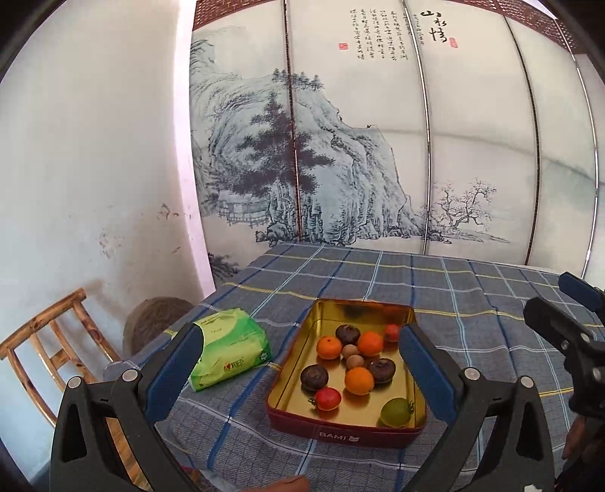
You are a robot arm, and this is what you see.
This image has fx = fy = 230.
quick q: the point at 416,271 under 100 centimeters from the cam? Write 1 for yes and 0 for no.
1
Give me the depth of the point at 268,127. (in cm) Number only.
79.3
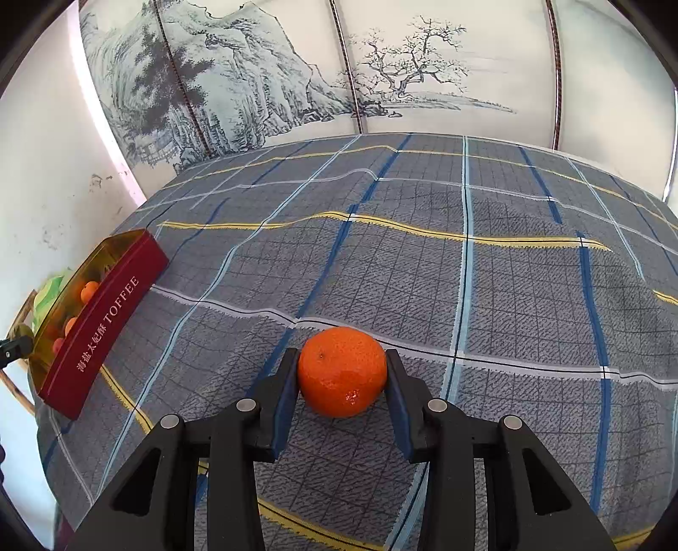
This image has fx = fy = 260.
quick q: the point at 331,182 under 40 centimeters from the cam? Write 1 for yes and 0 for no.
1
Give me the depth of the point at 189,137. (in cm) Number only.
65.2
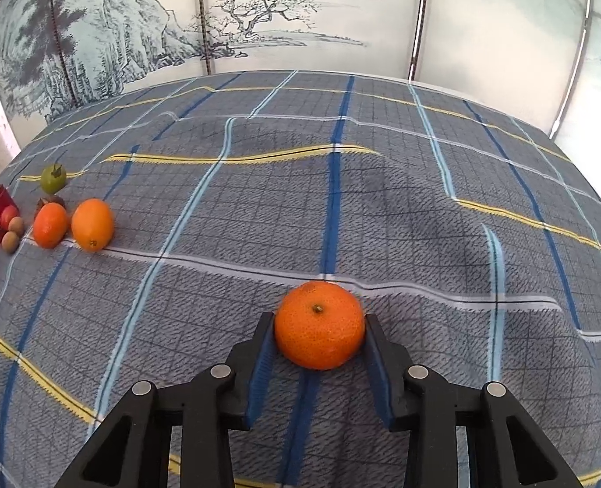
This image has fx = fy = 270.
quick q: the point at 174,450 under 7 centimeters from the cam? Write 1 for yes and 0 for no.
0
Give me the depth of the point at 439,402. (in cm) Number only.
5.7
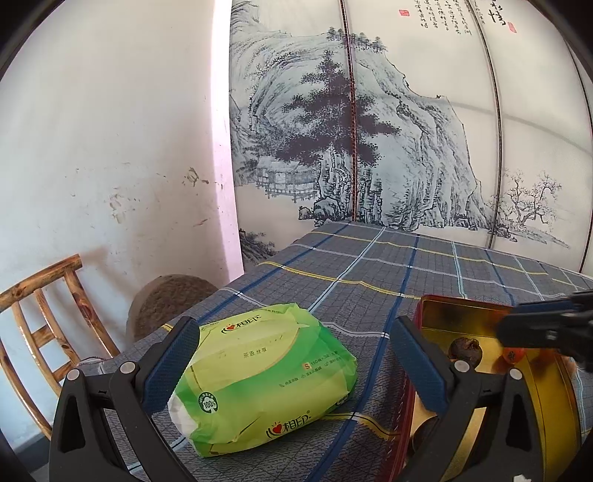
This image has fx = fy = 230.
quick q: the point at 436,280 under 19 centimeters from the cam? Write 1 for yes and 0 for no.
0
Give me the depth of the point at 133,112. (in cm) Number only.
51.0
